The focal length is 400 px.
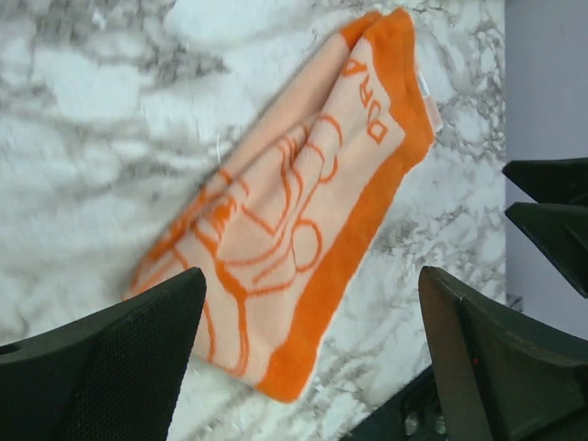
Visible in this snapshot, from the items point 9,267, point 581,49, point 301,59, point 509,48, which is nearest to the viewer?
point 9,267

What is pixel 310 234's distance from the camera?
13.81 inches

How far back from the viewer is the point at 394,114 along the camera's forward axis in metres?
0.404

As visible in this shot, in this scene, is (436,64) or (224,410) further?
(436,64)

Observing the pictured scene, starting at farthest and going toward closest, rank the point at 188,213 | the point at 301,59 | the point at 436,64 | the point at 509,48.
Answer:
the point at 509,48
the point at 436,64
the point at 301,59
the point at 188,213

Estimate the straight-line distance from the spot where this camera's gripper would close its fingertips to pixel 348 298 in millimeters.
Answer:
284

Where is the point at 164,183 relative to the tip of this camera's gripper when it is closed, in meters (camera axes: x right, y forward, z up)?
(-0.095, 0.136, 0.046)

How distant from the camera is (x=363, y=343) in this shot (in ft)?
1.449

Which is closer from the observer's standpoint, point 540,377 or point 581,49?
point 540,377

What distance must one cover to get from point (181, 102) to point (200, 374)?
20.3 centimetres

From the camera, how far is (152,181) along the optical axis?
0.280 m

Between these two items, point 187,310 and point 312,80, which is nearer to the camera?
point 187,310

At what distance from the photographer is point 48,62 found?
0.780 ft

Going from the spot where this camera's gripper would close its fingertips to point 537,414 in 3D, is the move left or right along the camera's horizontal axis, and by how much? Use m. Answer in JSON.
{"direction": "right", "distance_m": 0.035}

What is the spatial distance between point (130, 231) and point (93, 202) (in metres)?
0.029

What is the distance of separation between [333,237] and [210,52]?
18.4cm

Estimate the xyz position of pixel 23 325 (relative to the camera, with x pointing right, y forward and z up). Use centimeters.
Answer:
(-15.2, 23.8, -6.0)

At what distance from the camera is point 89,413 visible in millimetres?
81

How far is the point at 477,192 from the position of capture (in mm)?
611

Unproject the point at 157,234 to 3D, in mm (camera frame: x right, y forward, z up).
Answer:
(-93, 284, -10)

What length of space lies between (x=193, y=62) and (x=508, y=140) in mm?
624

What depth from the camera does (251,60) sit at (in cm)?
32.4

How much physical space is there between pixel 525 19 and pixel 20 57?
2.425ft

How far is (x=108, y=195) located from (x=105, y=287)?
5.9 cm

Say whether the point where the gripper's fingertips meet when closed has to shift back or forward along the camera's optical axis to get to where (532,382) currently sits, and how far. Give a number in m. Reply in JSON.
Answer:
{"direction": "back", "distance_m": 0.083}

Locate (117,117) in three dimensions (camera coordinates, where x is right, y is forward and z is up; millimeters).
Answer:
(-111, 263, 65)

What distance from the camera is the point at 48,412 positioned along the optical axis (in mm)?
70
